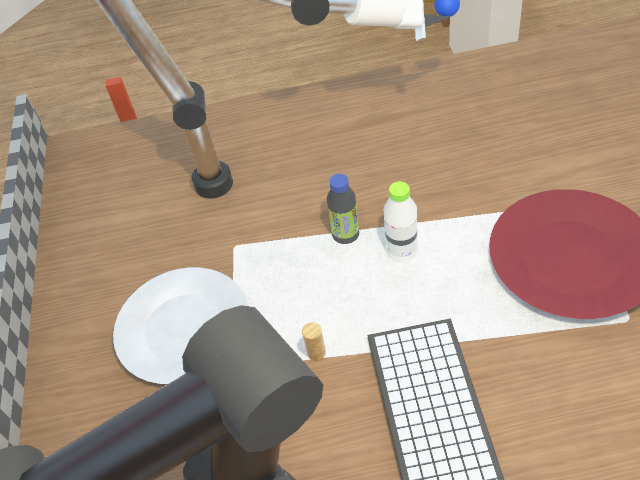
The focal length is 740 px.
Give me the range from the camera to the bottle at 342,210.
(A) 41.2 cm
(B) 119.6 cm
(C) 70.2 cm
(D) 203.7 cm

B

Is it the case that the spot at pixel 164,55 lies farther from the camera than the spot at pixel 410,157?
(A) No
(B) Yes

A

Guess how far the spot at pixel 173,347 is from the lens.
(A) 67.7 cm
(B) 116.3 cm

B

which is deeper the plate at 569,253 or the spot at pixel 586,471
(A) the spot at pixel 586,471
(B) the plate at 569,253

B

